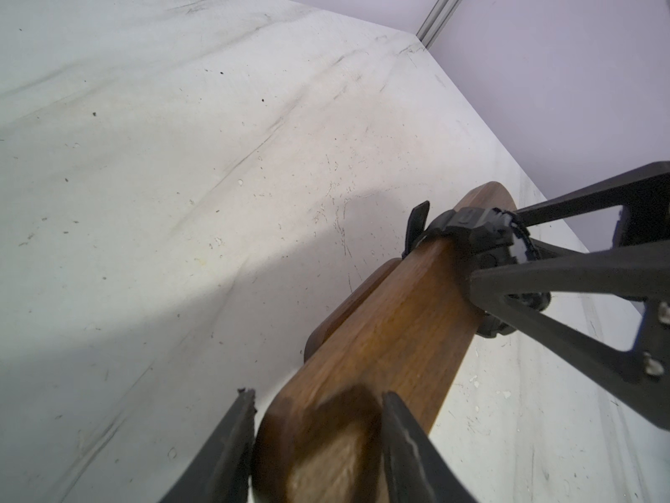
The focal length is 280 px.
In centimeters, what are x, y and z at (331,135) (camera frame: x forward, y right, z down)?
(30.5, -0.5, -11.8)

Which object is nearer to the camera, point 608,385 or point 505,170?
point 608,385

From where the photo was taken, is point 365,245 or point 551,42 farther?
point 551,42

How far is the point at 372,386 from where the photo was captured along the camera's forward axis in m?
0.101

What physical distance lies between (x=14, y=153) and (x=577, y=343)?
0.302 meters

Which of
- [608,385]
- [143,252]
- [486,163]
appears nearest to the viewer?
[608,385]

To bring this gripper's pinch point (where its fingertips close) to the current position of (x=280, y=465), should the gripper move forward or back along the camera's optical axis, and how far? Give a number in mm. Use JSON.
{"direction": "back", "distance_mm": 18}

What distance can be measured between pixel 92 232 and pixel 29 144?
0.216 feet

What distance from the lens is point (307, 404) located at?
0.086 metres

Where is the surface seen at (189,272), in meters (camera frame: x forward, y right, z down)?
(0.171, -0.091, 0.012)

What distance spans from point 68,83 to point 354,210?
23.1 cm

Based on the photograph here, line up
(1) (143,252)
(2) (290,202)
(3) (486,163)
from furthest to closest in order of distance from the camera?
(3) (486,163) → (2) (290,202) → (1) (143,252)

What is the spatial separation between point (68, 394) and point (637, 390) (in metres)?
0.235

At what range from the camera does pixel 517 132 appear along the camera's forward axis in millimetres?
586

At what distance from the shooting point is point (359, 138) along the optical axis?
0.327 m

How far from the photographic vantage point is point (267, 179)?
0.770 ft

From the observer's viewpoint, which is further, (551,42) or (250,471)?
(551,42)

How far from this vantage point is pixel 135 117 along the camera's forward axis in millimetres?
200

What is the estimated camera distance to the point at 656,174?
0.442ft

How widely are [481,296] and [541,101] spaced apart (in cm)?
58.1

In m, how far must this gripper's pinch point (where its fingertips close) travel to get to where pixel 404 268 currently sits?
0.079

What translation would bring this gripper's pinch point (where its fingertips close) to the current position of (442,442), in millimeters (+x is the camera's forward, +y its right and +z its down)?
(108, 80, 76)

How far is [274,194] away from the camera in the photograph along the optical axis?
9.10 inches

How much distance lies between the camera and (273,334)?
0.179 meters

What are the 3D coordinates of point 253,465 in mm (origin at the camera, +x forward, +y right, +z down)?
(83, -24, 59)

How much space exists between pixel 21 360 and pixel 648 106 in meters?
0.759

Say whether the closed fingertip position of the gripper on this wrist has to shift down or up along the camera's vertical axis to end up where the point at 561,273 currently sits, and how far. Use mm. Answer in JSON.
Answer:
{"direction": "up", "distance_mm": 41}
